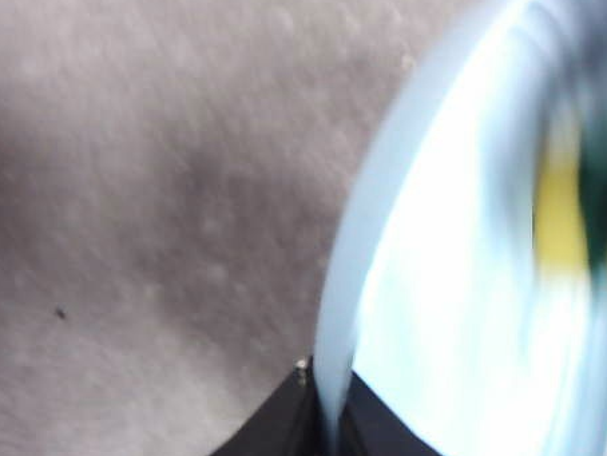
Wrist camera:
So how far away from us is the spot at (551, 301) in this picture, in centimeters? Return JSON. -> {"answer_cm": 19.7}
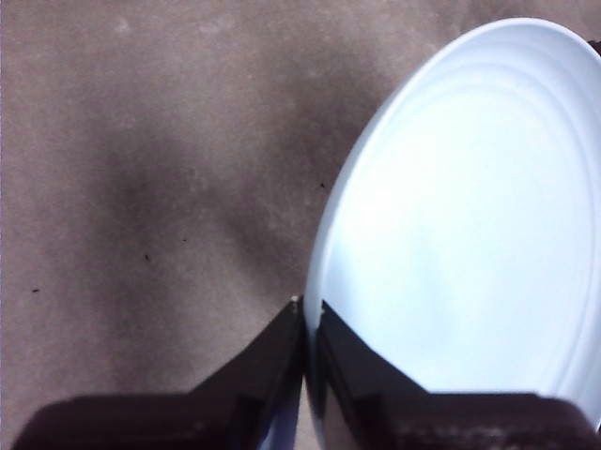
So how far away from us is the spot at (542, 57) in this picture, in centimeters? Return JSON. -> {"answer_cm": 17.8}
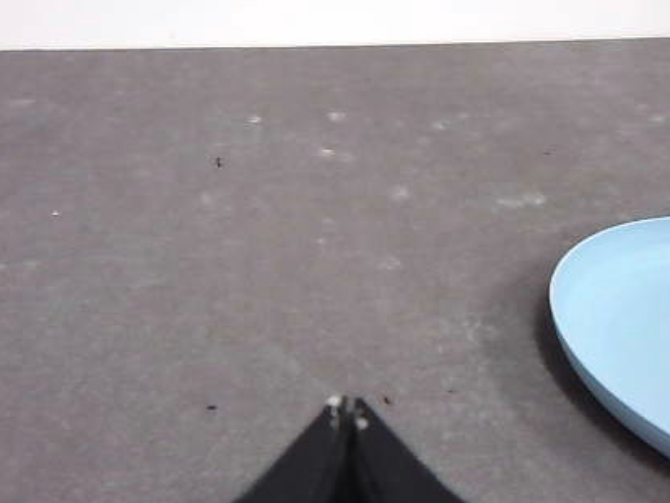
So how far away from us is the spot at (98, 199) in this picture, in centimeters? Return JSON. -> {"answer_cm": 46.5}
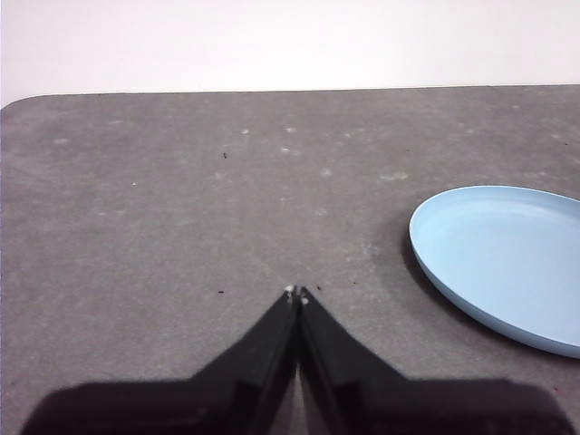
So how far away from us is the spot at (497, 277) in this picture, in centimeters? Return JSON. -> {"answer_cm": 31.9}
